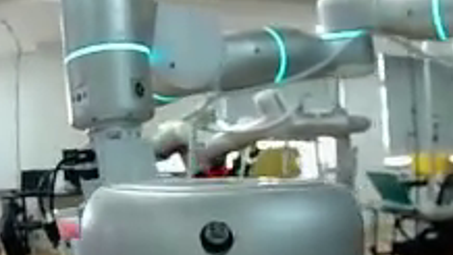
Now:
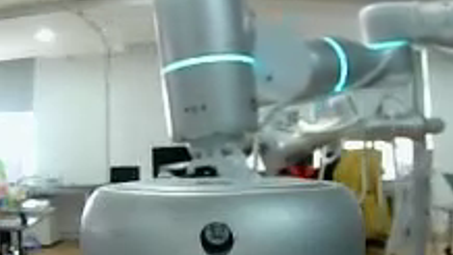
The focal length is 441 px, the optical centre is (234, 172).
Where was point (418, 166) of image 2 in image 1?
[343, 165]
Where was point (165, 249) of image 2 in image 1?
moved
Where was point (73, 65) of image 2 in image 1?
out of view
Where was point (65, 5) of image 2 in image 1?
out of view
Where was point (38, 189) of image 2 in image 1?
out of view
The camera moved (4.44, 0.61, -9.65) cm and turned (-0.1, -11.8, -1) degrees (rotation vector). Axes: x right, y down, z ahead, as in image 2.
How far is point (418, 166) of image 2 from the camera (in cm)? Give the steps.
Same point in image 1: (343, 165)
Lens distortion: too large to triangulate
Depth ≈ 226.3 cm
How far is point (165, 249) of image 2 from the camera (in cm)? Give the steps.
Same point in image 1: it moved, so can't triangulate
Depth ≈ 6.6 cm
